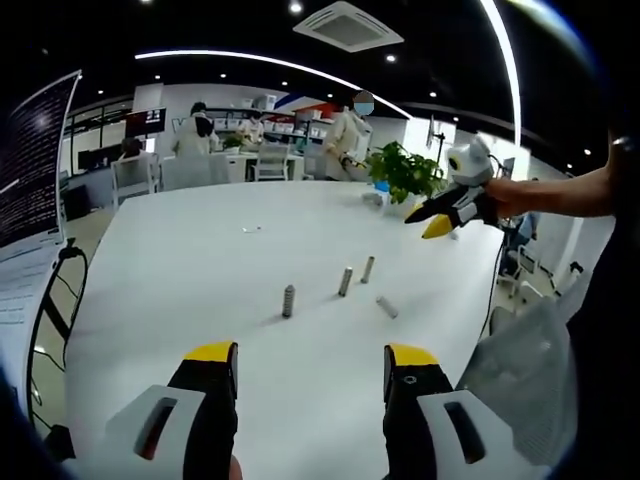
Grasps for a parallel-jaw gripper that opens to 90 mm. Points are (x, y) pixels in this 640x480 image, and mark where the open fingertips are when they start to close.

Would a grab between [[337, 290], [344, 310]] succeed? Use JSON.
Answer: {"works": false, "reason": "misses"}

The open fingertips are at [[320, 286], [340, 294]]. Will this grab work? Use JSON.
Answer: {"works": false, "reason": "misses"}

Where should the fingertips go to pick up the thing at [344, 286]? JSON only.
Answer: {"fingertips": [[335, 279], [355, 286]]}

